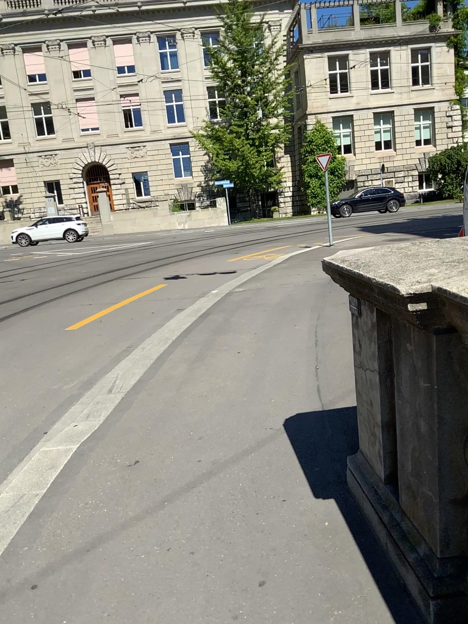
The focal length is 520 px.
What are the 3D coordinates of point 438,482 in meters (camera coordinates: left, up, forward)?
(-0.59, -0.50, 1.51)

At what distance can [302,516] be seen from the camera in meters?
2.19

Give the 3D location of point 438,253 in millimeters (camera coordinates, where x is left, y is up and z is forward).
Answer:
(-669, 186, 1705)

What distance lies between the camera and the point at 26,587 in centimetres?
197

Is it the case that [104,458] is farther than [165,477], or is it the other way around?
[104,458]

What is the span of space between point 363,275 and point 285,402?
2.02m

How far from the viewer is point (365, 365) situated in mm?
1951

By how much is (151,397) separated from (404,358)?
2.53 m

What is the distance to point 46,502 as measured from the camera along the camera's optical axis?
253 centimetres

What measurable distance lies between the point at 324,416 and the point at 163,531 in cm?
129

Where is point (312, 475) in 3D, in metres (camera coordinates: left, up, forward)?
(-0.37, -0.80, 2.50)

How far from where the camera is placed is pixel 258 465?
8.64 ft

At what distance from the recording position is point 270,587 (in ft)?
6.01

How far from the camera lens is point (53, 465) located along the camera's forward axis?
3.18 m

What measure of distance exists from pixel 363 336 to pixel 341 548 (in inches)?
31.9

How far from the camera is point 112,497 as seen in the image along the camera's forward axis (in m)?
2.51

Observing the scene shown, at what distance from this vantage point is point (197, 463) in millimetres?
2729

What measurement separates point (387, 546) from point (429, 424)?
62 cm

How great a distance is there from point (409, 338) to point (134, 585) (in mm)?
1339
